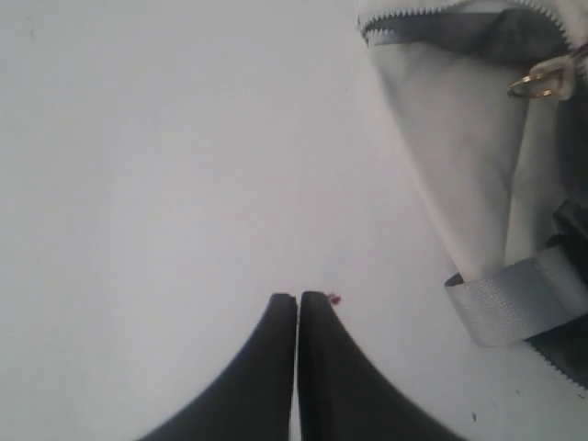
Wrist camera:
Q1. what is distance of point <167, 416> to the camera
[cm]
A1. 29.7 centimeters

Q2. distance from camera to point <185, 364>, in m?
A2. 0.301 meters

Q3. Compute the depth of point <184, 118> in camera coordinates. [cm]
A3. 32.4 centimeters

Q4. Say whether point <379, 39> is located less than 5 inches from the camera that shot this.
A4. nope

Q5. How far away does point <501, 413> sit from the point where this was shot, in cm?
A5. 29.1 centimeters

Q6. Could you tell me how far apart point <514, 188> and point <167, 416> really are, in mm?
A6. 266 millimeters

